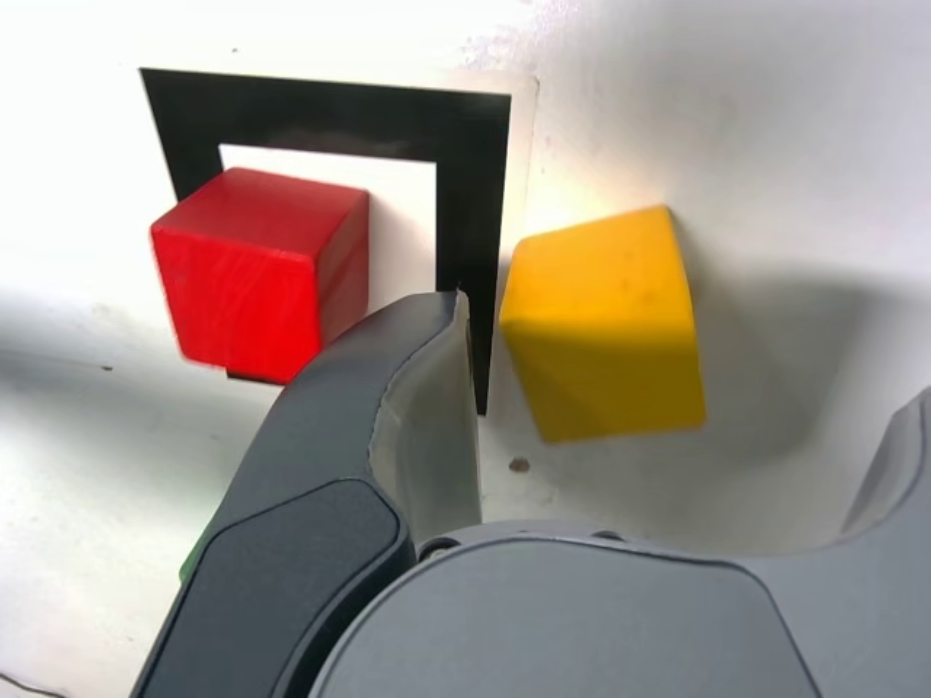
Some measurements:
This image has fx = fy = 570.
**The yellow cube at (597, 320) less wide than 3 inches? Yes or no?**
yes

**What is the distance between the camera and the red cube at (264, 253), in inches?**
~5.0 inches

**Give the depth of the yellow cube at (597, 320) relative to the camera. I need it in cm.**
~11.8 centimeters

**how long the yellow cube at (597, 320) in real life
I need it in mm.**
~53 millimeters

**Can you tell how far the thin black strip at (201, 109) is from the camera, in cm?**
~15.0 centimeters

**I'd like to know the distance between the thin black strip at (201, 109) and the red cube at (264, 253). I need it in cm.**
~5.5 centimeters

